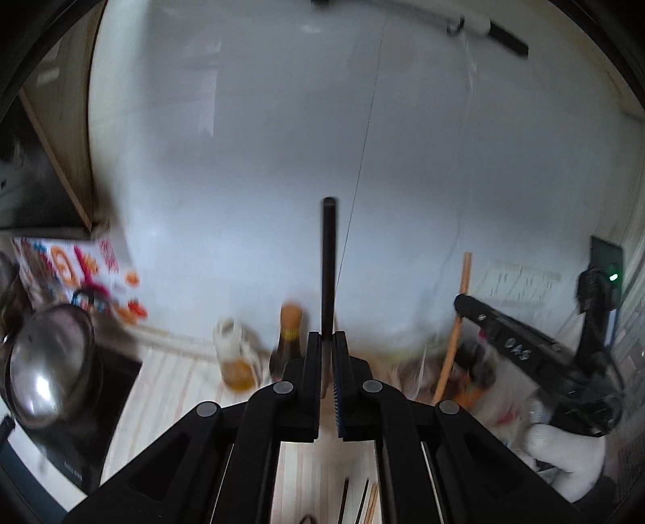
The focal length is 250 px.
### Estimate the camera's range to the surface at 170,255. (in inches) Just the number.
14.3

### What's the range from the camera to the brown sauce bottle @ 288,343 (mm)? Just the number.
387

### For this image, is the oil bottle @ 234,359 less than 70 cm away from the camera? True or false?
true

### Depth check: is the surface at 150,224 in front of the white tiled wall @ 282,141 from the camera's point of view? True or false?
false

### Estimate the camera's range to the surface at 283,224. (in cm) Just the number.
33.5

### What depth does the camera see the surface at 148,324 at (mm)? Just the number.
472

